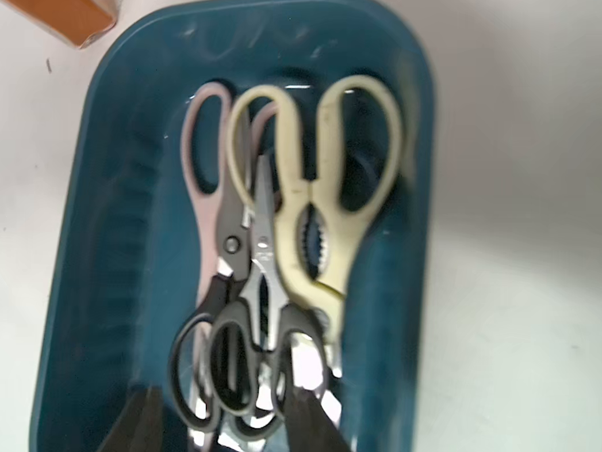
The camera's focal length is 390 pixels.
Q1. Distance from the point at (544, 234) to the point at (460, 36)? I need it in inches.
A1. They're about 3.8 in apart.

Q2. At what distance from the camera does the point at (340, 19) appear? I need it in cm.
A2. It's about 17.1 cm away.

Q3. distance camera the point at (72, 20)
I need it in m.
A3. The camera is 0.223 m from the point at (72, 20).

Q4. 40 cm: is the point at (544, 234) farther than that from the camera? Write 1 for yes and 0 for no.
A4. 0

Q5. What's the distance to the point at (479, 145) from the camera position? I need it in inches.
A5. It's about 8.1 in away.

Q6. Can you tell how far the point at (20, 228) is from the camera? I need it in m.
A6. Around 0.251 m.

